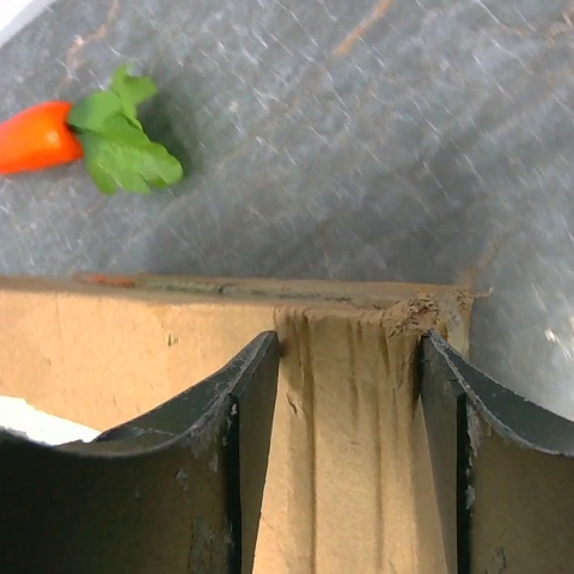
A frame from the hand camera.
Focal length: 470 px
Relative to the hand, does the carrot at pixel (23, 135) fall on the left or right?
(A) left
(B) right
A
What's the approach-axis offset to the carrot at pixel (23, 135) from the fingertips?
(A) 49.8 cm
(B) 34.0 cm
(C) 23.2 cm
C
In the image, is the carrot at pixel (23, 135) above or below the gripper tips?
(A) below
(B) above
B
